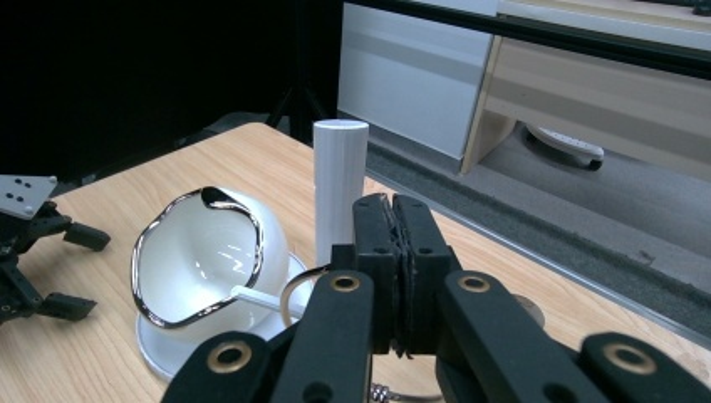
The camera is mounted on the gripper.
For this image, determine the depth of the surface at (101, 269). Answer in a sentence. The surface at (101, 269) is at a depth of 0.403 metres.
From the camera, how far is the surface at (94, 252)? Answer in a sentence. In this image, the depth of the surface at (94, 252) is roughly 0.421 metres.
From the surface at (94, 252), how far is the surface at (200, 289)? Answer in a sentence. distance from the surface at (94, 252) to the surface at (200, 289) is roughly 0.165 metres
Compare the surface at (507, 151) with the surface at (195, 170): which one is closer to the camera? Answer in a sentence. Of the surface at (507, 151) and the surface at (195, 170), nearest the camera position is the surface at (195, 170).
